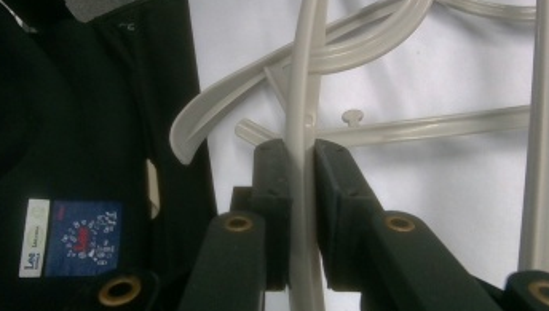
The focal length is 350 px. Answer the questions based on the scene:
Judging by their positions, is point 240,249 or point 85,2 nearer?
point 240,249

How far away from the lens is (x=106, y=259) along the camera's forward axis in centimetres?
24.7

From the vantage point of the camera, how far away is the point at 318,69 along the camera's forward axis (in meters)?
0.14

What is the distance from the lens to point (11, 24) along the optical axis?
29.8 cm

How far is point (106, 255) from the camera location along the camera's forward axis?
247 millimetres

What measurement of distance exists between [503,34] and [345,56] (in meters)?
0.11

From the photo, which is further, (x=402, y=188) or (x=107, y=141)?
(x=107, y=141)

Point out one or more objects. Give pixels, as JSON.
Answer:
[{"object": "lifted hanger", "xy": [299, 192]}]

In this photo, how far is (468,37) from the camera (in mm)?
191

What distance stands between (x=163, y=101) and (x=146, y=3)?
167mm

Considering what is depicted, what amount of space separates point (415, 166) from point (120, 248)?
0.21 metres

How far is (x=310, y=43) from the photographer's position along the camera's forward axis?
0.449 ft

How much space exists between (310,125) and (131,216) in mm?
198

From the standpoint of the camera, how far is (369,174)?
0.18m

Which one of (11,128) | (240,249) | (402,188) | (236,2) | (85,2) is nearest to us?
(240,249)

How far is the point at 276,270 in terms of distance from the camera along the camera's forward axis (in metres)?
0.08

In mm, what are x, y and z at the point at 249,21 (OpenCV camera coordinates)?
(-16, -89, 227)

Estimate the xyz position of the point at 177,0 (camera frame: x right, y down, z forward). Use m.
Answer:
(-0.108, -0.173, 0.378)
